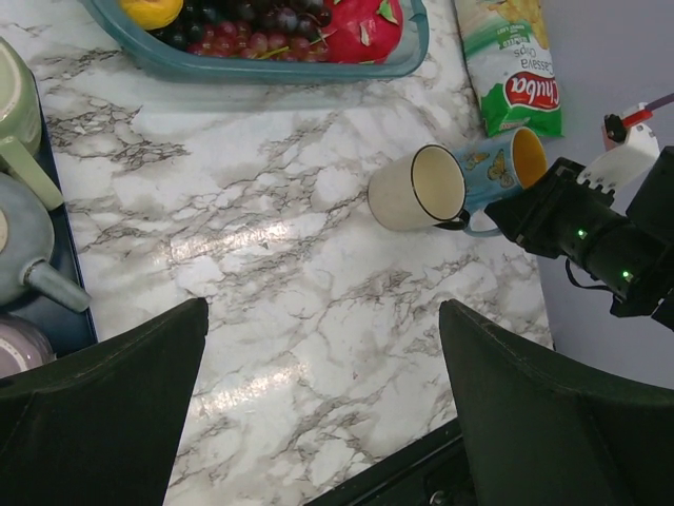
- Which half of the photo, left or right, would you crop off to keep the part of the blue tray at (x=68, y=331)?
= right
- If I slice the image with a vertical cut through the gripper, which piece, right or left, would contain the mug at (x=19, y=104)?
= left
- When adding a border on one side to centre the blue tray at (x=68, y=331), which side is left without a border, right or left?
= right
